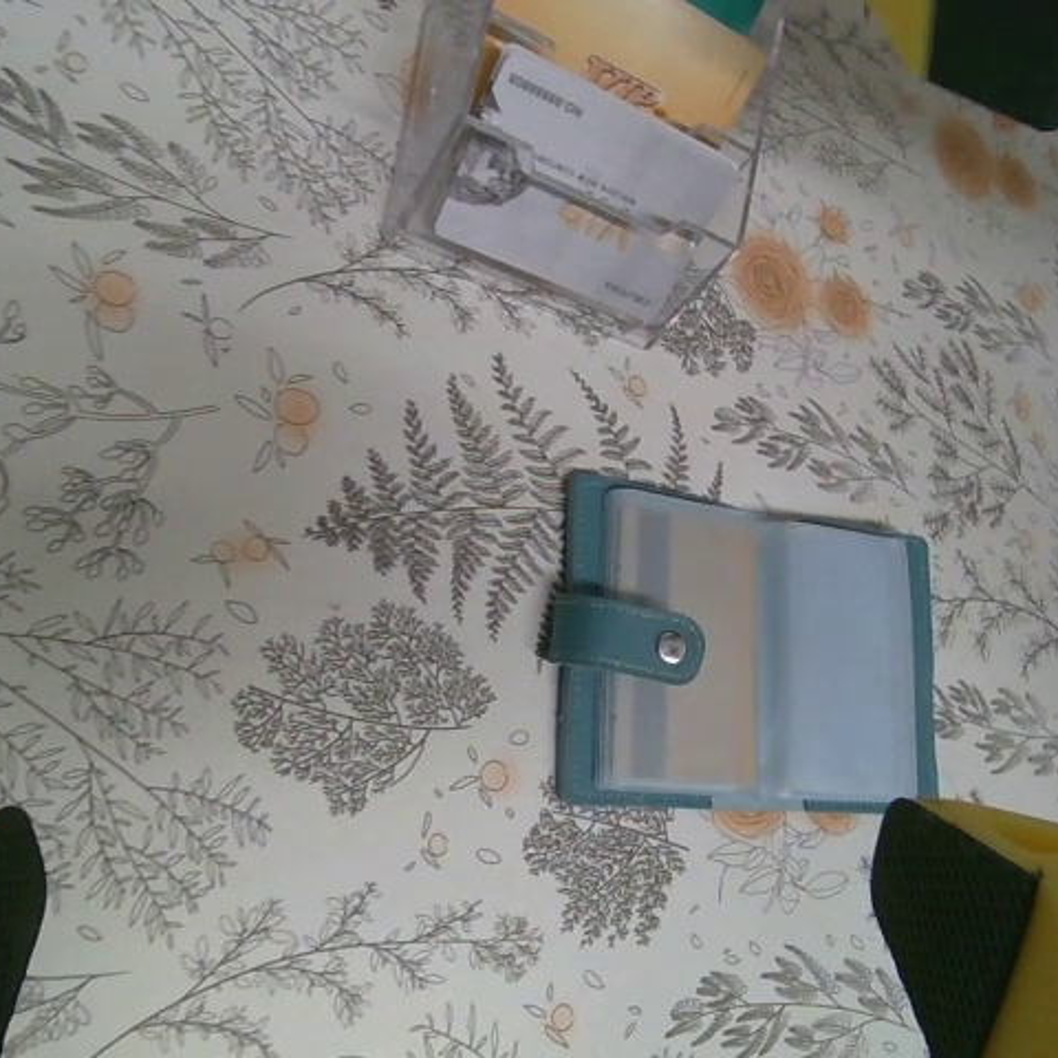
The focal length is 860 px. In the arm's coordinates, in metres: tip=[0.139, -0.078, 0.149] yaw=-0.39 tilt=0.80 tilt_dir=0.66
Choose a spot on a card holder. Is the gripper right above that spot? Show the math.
Card holder: at (743, 651)
Where the gripper would land: (201, 777)
Offset right in the image ≈ 0.175 m
Offset up in the image ≈ 0.034 m
Image right, in the arm's axes = (cos(yaw), sin(yaw)) = (cos(-0.39), sin(-0.39)) = (0.925, -0.380)
Image up, in the arm's axes = (-sin(yaw), cos(yaw)) = (0.380, 0.925)
Move = offset right * image right + offset up * image up = 0.175 * (0.925, -0.380) + 0.034 * (0.380, 0.925) = (0.175, -0.035) m
New position = tip + move = (0.139, -0.078) + (0.175, -0.035) = (0.314, -0.113) m
Distance to move = sqrt(0.175^2 + (-0.035)^2) = 0.178 m
Lined up (within 0.02 m)? 0.178 >= 0.02, so no
